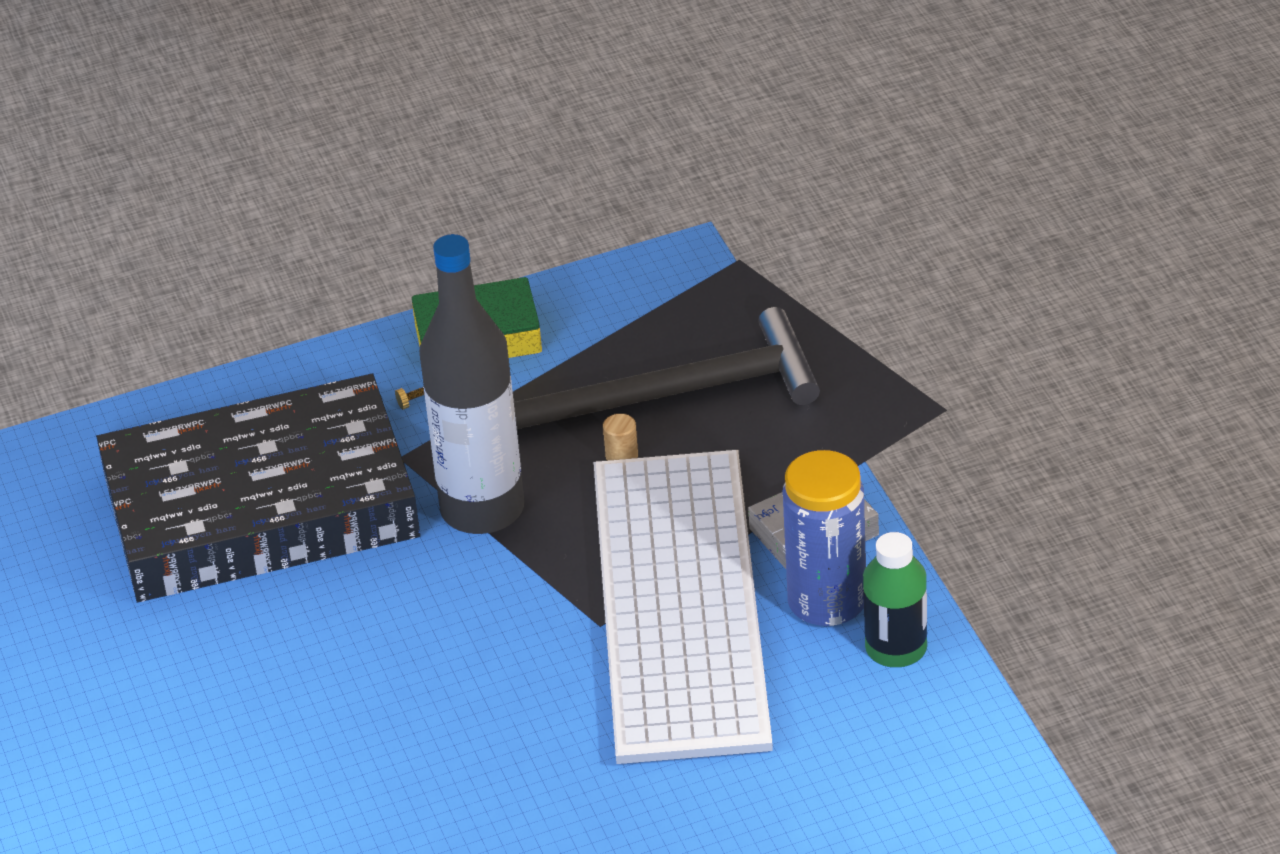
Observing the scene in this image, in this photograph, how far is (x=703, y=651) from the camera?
10.860ft

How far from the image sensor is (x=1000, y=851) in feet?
10.34

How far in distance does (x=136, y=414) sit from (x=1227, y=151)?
180.7 cm

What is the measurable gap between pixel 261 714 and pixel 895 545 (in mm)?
556

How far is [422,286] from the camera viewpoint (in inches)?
189.26

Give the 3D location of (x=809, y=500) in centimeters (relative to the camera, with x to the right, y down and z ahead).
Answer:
(14.1, 6.1, 324.7)

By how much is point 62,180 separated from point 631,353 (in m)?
1.58

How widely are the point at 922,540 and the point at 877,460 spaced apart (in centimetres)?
14.3

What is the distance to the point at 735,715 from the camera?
3.26 meters

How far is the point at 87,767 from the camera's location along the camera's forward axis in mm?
3278

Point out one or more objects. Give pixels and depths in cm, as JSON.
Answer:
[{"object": "bottle", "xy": [469, 402], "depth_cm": 335.0}, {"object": "box", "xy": [257, 487], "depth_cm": 344.3}]

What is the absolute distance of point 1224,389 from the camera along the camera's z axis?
15.039ft

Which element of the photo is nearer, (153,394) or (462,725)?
(462,725)

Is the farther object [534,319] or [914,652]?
[534,319]

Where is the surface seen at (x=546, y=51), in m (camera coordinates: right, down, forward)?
(-0.123, -0.494, 5.144)

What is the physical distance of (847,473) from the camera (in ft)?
10.71

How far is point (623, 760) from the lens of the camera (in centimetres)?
323.9
